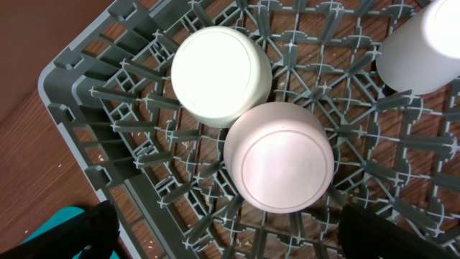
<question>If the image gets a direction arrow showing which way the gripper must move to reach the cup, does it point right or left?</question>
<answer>right</answer>
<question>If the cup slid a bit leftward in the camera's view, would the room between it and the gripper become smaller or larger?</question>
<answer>smaller</answer>
